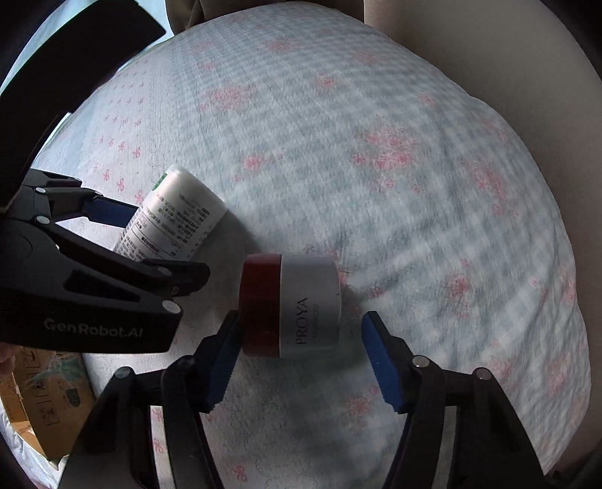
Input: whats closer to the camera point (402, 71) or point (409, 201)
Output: point (409, 201)
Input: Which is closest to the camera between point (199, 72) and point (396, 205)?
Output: point (396, 205)
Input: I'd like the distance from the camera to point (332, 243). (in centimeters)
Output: 14.0
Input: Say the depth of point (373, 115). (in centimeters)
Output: 15.6
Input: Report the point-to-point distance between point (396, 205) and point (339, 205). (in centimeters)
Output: 3.8
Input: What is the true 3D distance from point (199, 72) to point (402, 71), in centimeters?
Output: 24.5
